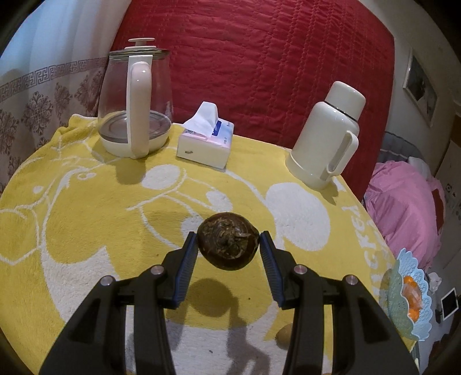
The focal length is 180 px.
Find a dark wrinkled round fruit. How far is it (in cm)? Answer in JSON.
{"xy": [228, 238], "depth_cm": 10.9}
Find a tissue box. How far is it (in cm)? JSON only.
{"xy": [212, 151], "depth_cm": 30.1}
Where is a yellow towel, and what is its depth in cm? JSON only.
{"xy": [83, 214], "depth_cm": 16.6}
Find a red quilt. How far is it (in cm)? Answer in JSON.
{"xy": [264, 60], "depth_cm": 65.4}
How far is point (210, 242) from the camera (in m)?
0.110
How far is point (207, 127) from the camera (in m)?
0.318
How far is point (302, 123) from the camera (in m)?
0.804
